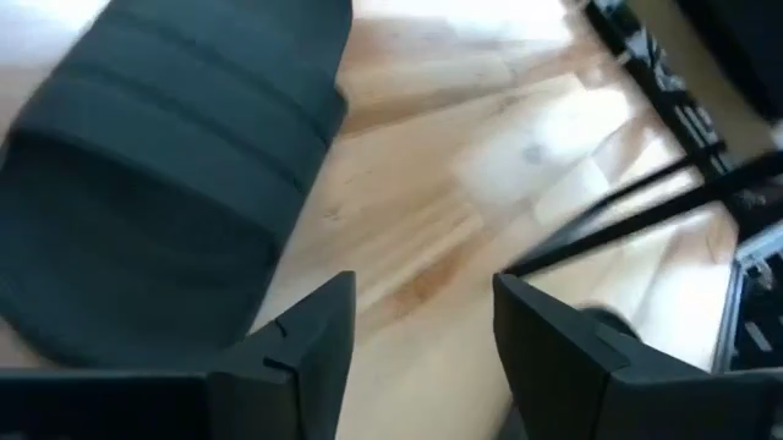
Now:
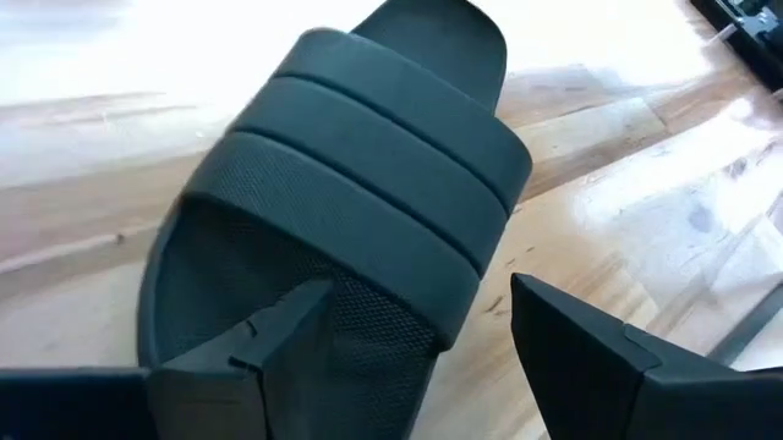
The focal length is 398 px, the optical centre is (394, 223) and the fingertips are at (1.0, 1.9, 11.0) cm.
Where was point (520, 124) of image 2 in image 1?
[370, 65]
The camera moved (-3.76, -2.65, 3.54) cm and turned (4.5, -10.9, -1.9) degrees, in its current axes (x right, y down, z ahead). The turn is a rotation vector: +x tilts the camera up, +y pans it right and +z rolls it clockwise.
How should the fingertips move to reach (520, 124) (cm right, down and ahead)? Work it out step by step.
Same point in image 1: (370, 65)
Lens distortion: small
Without the rotation = (370, 65) rotated by (-4.5, 10.9, 1.9) degrees = (450, 100)
Parallax in x = 450 - 520 = -70 px
Pixels from centre = 450 - 394 = 56 px
Depth = (focal length * move right - pixels from centre * move ahead) / parallax = (398 * (-3.76) - 56 * 3.54) / (-70) = (-1496.48 - 198.24) / (-70) = -1694.72 / (-70) = 24.2 cm
Right of the camera = (x - centre x) * depth / focal length = (520 - 394) * 24.2 / 398 = 7.7 cm
Down from the camera = (y - centre y) * depth / focal length = (124 - 223) * 24.2 / 398 = -6.0 cm
Offset = (right, down, depth) - fingertips = (7.7, -6.0, 24.2) - (1.0, 1.9, 11.0) = (6.7, -7.9, 13.2) cm
Is that point where the fingertips would close? no
